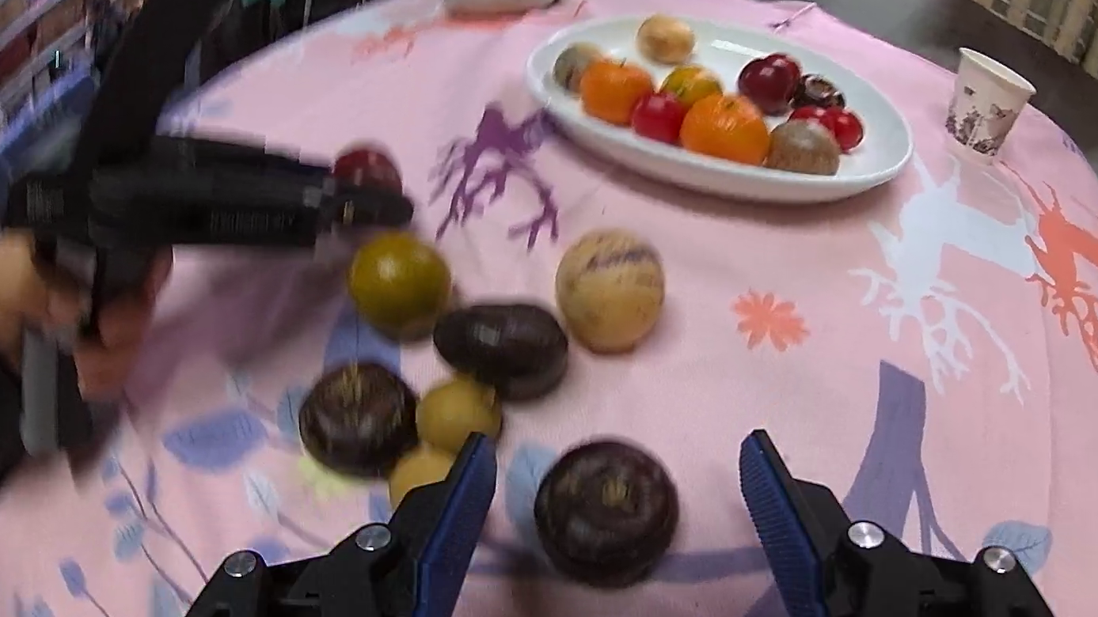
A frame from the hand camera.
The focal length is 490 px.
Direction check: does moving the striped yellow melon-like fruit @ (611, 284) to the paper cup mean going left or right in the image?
right
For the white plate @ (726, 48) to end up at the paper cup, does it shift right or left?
right
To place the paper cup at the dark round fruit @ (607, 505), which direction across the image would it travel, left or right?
left
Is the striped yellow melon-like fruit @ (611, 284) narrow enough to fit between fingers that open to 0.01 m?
no
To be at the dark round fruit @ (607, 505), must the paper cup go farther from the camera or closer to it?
closer
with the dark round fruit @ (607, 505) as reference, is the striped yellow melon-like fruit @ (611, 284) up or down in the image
up
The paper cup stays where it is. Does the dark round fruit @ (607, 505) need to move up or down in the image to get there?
up
